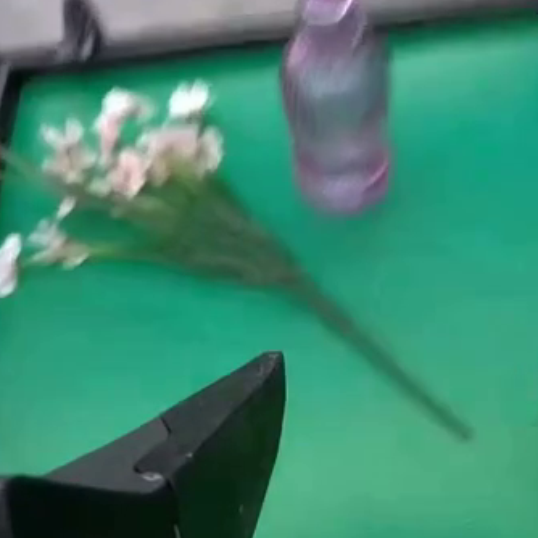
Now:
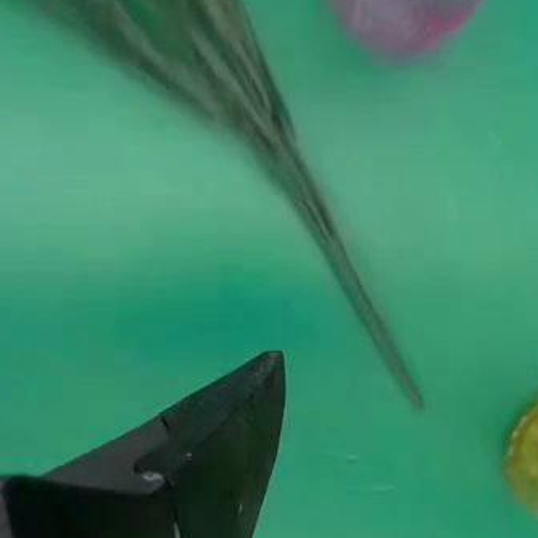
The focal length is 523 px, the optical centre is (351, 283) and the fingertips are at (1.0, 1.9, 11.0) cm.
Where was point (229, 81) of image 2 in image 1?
[255, 253]
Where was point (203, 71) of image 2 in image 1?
[237, 252]
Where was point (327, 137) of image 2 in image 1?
[332, 267]
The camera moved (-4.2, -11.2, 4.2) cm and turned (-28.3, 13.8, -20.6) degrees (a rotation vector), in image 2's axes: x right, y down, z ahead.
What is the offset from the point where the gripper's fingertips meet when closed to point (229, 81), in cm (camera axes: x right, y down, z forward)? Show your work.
Same point in image 1: (255, 253)
Lens distortion: small
Corrected for the turn = (255, 253) rotated by (28.3, -13.8, 20.6) degrees = (160, -122)
Shift in y = -122 − 81 = -203 px
Pixels from centre = -122 − 283 = -405 px
Depth = (focal length × move down − pixels from centre × move ahead) ÷ shift = (523 × (-11.2) − (-405) × 4.2) ÷ (-203) = (-5857.6 − (-1701)) ÷ (-203) = -4156.6 ÷ (-203) = 20.5 cm
Right of the camera = (x − centre x) × depth ÷ focal length = (229 − 351) × 20.5 ÷ 523 = -4.8 cm
Down from the camera = (y − centre y) × depth ÷ focal length = (81 − 283) × 20.5 ÷ 523 = -7.9 cm
From the fingertips = (right, down, depth) − fingertips = (-4.8, -7.9, 20.5) − (1.0, 1.9, 11.0) = (-5.8, -9.8, 9.5) cm
Between the fingers? no
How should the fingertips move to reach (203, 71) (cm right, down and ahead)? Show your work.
Same point in image 1: (237, 252)
Lens distortion: small
Corrected for the turn = (237, 252) rotated by (28.3, -13.8, 20.6) degrees = (136, -136)
Shift in y = -136 − 71 = -207 px
Pixels from centre = -136 − 283 = -419 px
Depth = (focal length × move down − pixels from centre × move ahead) ÷ shift = (523 × (-11.2) − (-419) × 4.2) ÷ (-207) = (-5857.6 − (-1759.8)) ÷ (-207) = -4097.8 ÷ (-207) = 19.8 cm
Right of the camera = (x − centre x) × depth ÷ focal length = (203 − 351) × 19.8 ÷ 523 = -5.6 cm
Down from the camera = (y − centre y) × depth ÷ focal length = (71 − 283) × 19.8 ÷ 523 = -8.0 cm
From the fingertips = (right, down, depth) − fingertips = (-5.6, -8.0, 19.8) − (1.0, 1.9, 11.0) = (-6.6, -9.9, 8.8) cm
Between the fingers? no
